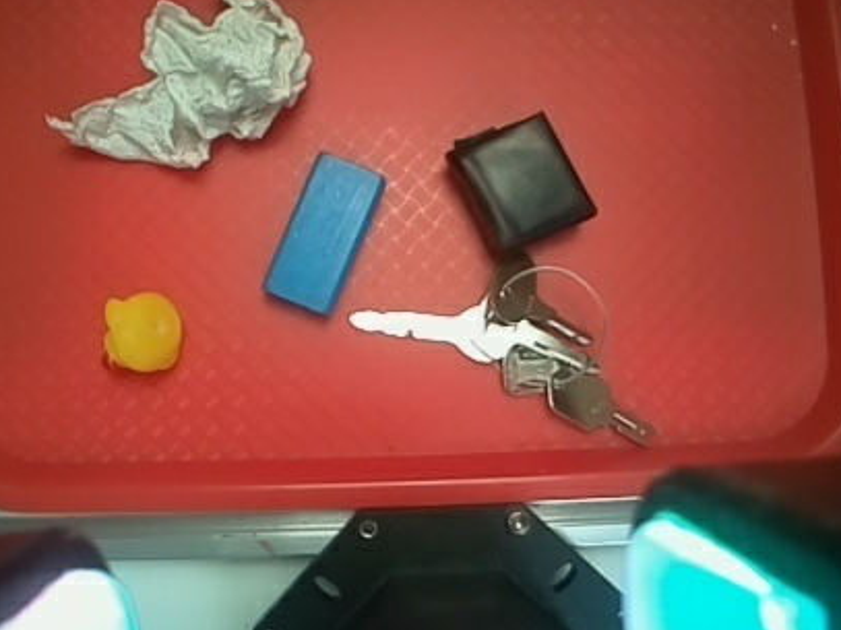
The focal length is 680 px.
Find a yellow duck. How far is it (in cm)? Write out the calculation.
Location: (143, 341)
Endpoints: (142, 294), (142, 370)
Apparent size = 370 - 294 = 76 px
True size ≈ 3.3 cm
Depth = focal length × true size / apparent size = 680 × 3.3 / 76 = 29.5 cm
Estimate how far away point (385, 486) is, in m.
0.28
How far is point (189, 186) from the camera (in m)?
0.31
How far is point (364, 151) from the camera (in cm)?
31.1
